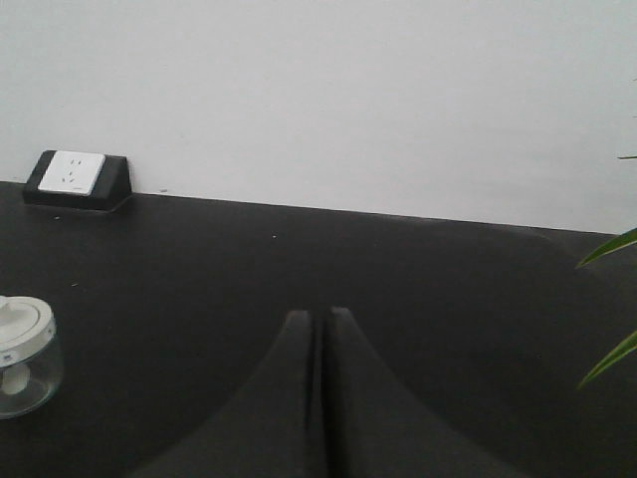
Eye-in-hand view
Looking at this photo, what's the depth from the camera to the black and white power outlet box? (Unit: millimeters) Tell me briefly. Depth: 820 millimeters.
